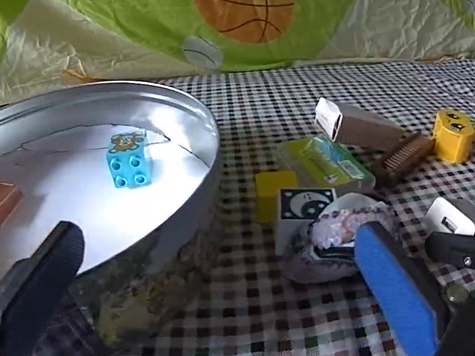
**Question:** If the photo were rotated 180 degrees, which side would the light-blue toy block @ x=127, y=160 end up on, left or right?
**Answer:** right

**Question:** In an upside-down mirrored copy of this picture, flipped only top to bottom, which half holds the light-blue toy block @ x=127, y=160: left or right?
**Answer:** left

